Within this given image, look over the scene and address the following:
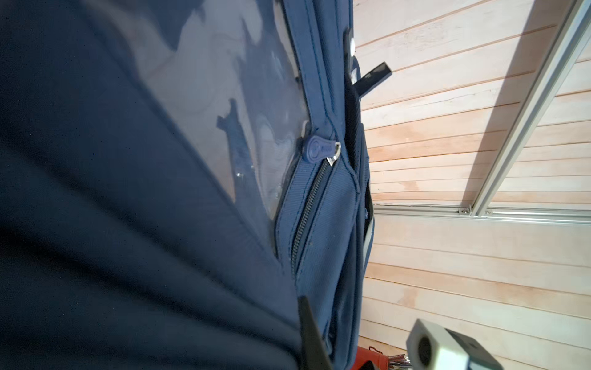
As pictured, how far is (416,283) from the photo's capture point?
0.729 metres

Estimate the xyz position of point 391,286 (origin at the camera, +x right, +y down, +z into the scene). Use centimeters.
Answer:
(37.3, 32.8, 75.4)

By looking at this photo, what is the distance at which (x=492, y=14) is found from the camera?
12.94 inches

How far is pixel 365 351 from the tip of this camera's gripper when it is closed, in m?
0.622

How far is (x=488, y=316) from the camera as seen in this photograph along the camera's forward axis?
0.620 metres

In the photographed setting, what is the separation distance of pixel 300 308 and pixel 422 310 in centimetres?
81.8

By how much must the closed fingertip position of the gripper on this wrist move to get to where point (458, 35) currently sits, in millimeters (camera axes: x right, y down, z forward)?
(295, -302, 266)

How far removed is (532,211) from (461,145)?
383 mm

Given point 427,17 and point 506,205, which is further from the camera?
point 506,205

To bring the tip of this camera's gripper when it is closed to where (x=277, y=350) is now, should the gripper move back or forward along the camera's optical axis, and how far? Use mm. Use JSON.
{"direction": "back", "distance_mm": 28}

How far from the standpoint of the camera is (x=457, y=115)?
481 millimetres

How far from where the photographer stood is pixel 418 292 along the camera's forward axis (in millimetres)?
714

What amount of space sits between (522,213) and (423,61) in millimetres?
639

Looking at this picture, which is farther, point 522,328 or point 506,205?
point 506,205

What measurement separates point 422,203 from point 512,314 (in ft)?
1.234

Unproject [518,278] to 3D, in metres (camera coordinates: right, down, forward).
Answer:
(0.699, 0.249, 0.630)

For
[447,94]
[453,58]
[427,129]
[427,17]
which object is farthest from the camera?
[427,129]

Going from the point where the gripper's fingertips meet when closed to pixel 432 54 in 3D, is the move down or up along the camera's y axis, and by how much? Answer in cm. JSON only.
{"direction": "up", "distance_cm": 29.2}

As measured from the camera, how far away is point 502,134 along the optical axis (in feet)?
1.619

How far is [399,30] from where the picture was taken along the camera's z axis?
0.372 metres

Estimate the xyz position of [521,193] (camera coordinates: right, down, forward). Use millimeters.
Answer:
(707, 9, 628)

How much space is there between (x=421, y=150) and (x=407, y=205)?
0.307m

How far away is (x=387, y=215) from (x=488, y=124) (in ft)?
1.526

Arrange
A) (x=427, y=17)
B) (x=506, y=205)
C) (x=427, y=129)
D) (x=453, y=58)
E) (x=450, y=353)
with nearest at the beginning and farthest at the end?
(x=450, y=353) → (x=427, y=17) → (x=453, y=58) → (x=427, y=129) → (x=506, y=205)

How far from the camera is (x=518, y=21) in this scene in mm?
328

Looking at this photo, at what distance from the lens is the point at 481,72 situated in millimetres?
399
